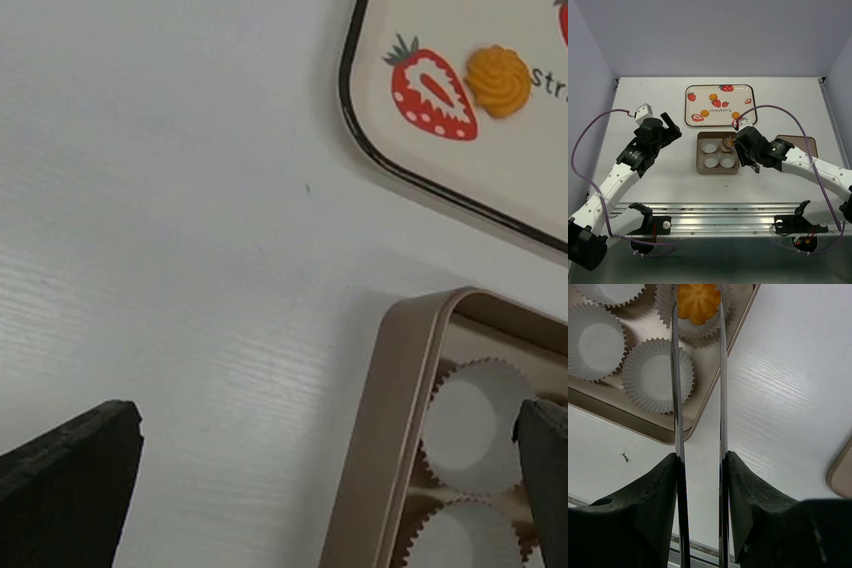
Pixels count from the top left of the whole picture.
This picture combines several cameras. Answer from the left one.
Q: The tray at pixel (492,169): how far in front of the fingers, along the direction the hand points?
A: 9.6in
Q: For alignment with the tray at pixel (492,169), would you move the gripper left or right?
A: right
